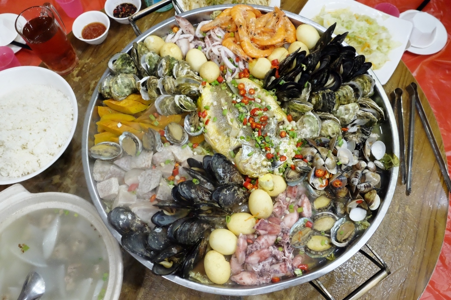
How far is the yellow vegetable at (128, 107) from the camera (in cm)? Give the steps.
Opposite edges: (103, 101), (144, 109)
Real size ≈ 8.6 cm
Size in pixels = √((144 − 103)² + (109 − 101)²) = 42 px
Focal length ≈ 340 px
Distance from the camera = focal length × real size ÷ size in pixels = 340 × 8.6 ÷ 42 = 69.6 cm
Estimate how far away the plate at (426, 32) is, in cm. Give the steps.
Opposite edges: (400, 14), (444, 45)
Real size ≈ 13.6 cm
Size in pixels = √((444 − 400)² + (45 − 14)²) = 54 px
Distance from the camera = focal length × real size ÷ size in pixels = 340 × 13.6 ÷ 54 = 85.6 cm
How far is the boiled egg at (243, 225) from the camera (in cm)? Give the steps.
Opposite edges: (226, 224), (255, 224)
Real size ≈ 5.2 cm
Size in pixels = 255 − 226 = 29 px
Distance from the camera = focal length × real size ÷ size in pixels = 340 × 5.2 ÷ 29 = 61.0 cm
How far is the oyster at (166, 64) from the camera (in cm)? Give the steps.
Opposite edges: (167, 55), (167, 75)
Real size ≈ 4.3 cm
Size in pixels = 75 − 55 = 20 px
Distance from the camera = focal length × real size ÷ size in pixels = 340 × 4.3 ÷ 20 = 73.1 cm
